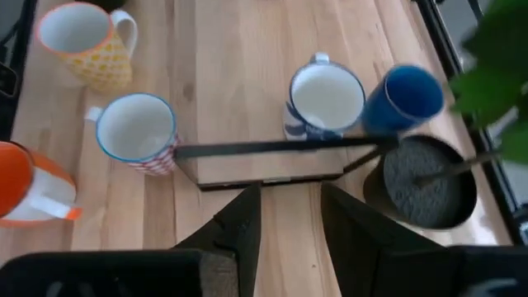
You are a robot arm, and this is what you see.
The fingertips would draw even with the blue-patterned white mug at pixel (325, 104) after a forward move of 20.6 cm.
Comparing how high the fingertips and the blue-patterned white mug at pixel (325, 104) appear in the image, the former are lower.
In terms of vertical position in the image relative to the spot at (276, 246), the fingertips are further up.
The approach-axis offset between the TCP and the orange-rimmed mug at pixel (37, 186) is 14.6 cm.
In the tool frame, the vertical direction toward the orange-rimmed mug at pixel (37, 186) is down.
